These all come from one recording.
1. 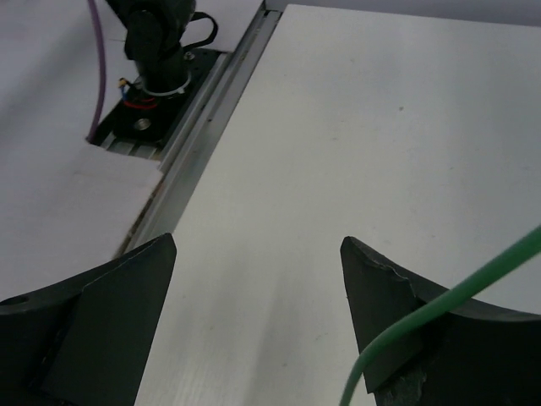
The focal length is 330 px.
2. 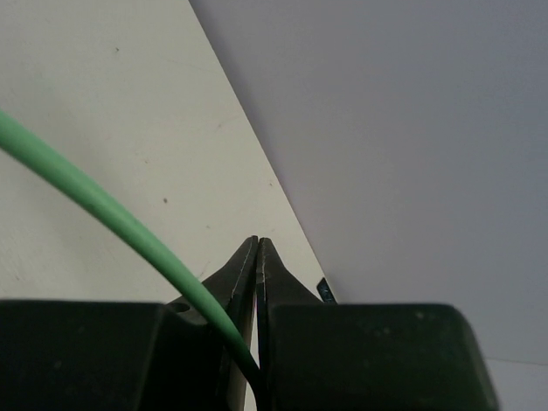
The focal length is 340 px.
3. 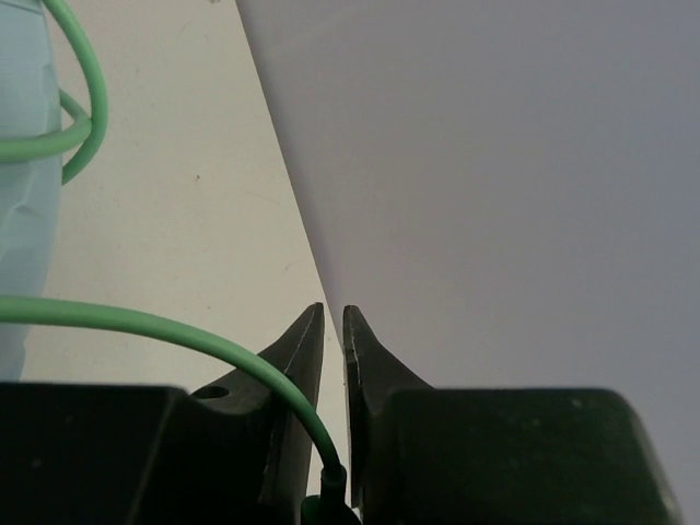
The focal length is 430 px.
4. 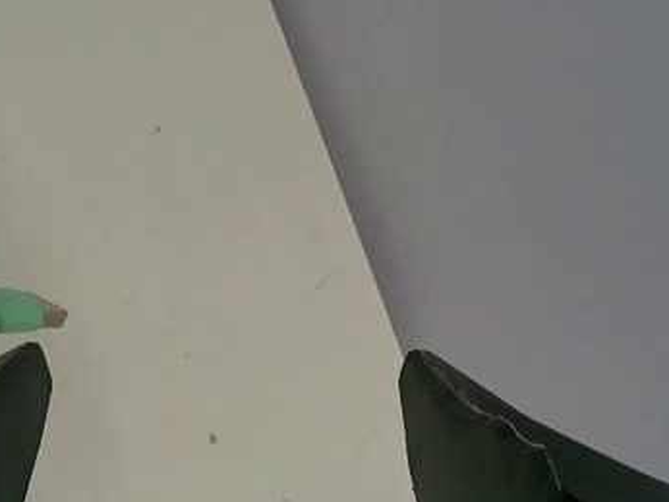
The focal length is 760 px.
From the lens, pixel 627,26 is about 49.5 centimetres away.
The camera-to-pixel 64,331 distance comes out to 41.4 centimetres.
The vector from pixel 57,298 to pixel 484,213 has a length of 31.9 centimetres.
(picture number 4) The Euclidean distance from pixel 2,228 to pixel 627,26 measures 39.6 centimetres.
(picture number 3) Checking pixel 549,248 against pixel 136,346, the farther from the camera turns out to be pixel 549,248.
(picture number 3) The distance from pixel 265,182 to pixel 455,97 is 27.2 centimetres.
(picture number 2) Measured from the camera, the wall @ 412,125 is 45.2 centimetres away.
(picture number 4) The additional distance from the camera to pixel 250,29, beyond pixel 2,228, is 20.1 centimetres.
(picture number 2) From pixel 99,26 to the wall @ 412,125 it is 42.6 centimetres.
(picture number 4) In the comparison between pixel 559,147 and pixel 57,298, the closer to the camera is pixel 57,298.
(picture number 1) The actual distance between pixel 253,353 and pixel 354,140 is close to 25.9 centimetres.
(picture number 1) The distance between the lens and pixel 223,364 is 25.6 centimetres.
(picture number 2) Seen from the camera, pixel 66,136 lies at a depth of 38.3 centimetres.
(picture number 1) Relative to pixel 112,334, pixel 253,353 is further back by 17.1 centimetres.
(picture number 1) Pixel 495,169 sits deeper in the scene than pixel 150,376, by 10.5 centimetres.
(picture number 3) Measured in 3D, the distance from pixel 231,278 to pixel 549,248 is 38.0 centimetres.
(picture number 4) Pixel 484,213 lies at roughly 58.0 centimetres from the camera.
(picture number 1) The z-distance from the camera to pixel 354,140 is 39.0 centimetres.
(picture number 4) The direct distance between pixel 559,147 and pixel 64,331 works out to 34.8 centimetres.
